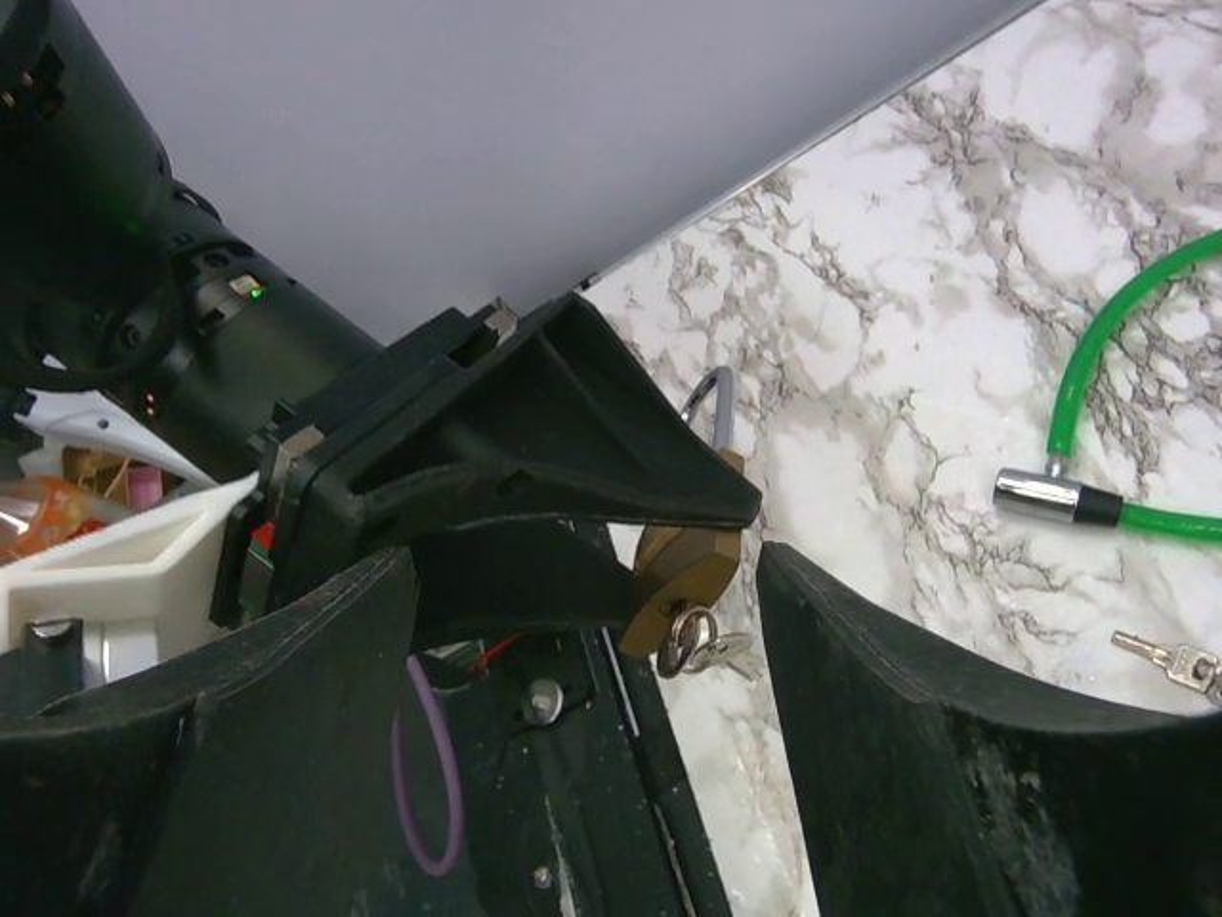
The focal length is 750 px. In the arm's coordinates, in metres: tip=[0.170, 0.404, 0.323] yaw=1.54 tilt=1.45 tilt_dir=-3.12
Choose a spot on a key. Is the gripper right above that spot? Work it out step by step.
Key: pixel (1190, 667)
Where the gripper would land: (710, 660)
Gap right in the picture: about 0.151 m
Gap up in the picture: about 0.038 m
Picture right, in the arm's axes = (cos(yaw), sin(yaw)) = (cos(1.54), sin(1.54)) = (0.031, 1.000)
Picture up, in the arm's axes = (-sin(yaw), cos(yaw)) = (-1.000, 0.031)
Move = gap right * picture right + gap up * picture up = 0.151 * (0.031, 1.000) + 0.038 * (-1.000, 0.031) = (-0.033, 0.152) m
New position = tip + move = (0.170, 0.404) + (-0.033, 0.152) = (0.137, 0.556) m
Length of the move = sqrt((-0.033)^2 + 0.152^2) = 0.156 m
Lined up (within 0.02 m)? 0.156 >= 0.02, so no
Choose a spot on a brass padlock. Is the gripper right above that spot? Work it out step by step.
Brass padlock: pixel (684, 568)
Where the gripper would land: (710, 660)
Gap right in the picture: about -0.002 m
Gap up in the picture: about 0.023 m
Picture right, in the arm's axes = (cos(yaw), sin(yaw)) = (cos(1.54), sin(1.54)) = (0.031, 1.000)
Picture up, in the arm's axes = (-sin(yaw), cos(yaw)) = (-1.000, 0.031)
Move = gap right * picture right + gap up * picture up = -0.002 * (0.031, 1.000) + 0.023 * (-1.000, 0.031) = (-0.023, -0.001) m
New position = tip + move = (0.170, 0.404) + (-0.023, -0.001) = (0.147, 0.403) m
Length of the move = sqrt((-0.023)^2 + (-0.001)^2) = 0.023 m
Lined up (within 0.02 m)? 0.023 >= 0.02, so no
